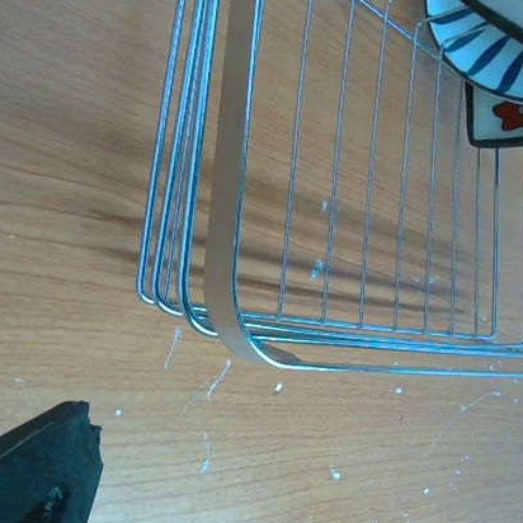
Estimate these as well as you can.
Looking at the striped plate at (x=484, y=55), you'd find the gripper off to the left in this shot.
The rack at (x=422, y=255) is the target; the vertical direction the striped plate at (x=484, y=55) needs to travel in the image is down.
To line up with the gripper, the rack at (x=422, y=255) must be moved to the left in this image.
